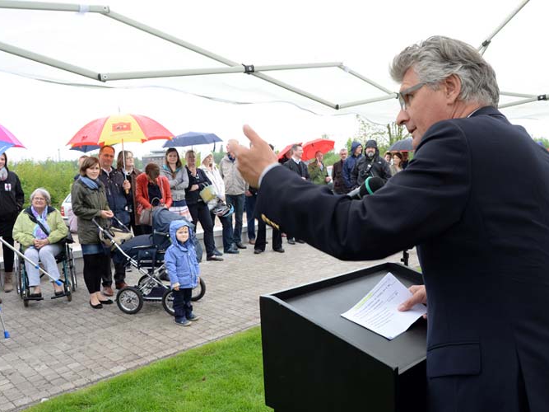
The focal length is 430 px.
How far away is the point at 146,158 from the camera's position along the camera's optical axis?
1659 cm

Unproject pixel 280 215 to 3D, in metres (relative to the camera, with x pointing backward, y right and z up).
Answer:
(-1.24, 0.02, -0.03)

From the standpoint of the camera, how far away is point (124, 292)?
5.98 meters

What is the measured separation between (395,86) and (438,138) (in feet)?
13.7

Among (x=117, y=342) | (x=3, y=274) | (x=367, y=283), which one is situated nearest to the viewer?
(x=367, y=283)

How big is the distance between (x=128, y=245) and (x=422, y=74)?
5.65m

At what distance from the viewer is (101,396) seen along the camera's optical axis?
366 centimetres

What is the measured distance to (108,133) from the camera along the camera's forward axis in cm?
640

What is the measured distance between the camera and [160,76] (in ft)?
10.9

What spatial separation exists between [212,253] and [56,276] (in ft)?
11.0

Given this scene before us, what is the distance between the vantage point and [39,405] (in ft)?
11.7

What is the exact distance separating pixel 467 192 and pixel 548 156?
414mm

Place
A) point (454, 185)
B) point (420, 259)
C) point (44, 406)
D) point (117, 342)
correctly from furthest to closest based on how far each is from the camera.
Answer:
point (117, 342)
point (44, 406)
point (420, 259)
point (454, 185)

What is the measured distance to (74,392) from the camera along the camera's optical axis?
3793 millimetres

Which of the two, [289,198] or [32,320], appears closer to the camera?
[289,198]

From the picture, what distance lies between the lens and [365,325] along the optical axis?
63.6 inches

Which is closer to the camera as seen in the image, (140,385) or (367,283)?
(367,283)

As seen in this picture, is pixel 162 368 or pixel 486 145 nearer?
pixel 486 145

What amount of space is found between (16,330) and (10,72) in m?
3.70

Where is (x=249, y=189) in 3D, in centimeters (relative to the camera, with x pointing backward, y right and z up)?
(-1005, -58, 39)

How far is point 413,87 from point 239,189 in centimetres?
849

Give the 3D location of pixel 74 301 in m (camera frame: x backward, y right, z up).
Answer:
(-6.60, -3.06, -1.46)

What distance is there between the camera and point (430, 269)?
52.0 inches
